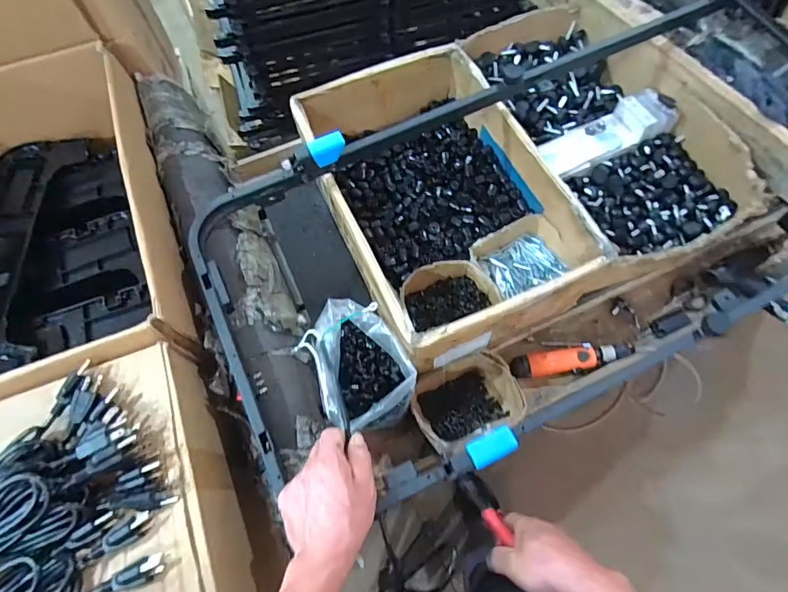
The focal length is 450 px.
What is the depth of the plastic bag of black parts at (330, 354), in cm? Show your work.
Endpoints: (326, 300), (400, 417)
Actual size ≈ 20.5 cm
Apparent size = √((400 - 326)² + (417 - 300)²) = 138 px
Distance from the camera = focal length × actual size / apparent size = 450 × 20.5 / 138 = 66.8 cm
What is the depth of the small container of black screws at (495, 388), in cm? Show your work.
Endpoints: (416, 422), (516, 380)
Actual size ≈ 17.7 cm
Apparent size = √((516 - 416)² + (422 - 380)²) = 108 px
Distance from the camera = focal length × actual size / apparent size = 450 × 17.7 / 108 = 73.8 cm
